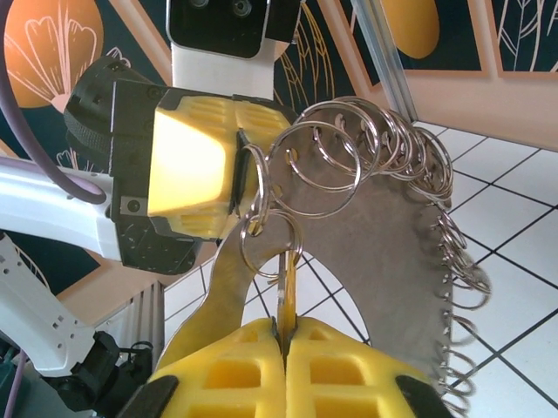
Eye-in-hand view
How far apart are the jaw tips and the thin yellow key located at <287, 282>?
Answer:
about 0.02 meters
